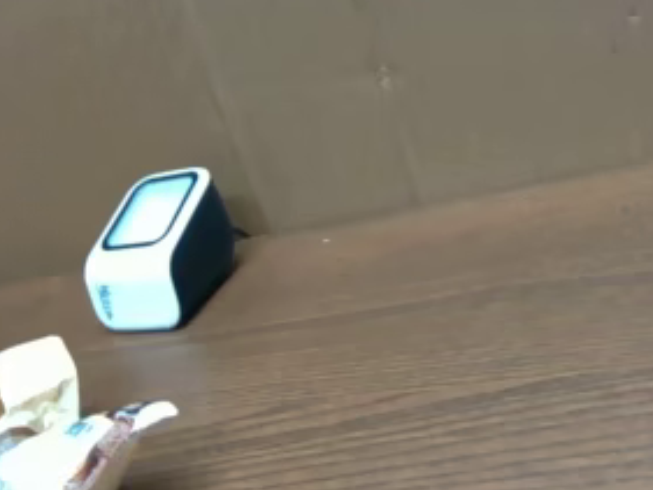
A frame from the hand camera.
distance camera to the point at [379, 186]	66.0 cm
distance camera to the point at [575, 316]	43.8 cm
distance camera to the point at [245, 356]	52.3 cm
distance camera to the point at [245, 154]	68.5 cm
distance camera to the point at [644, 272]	45.4 cm
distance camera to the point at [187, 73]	66.2 cm
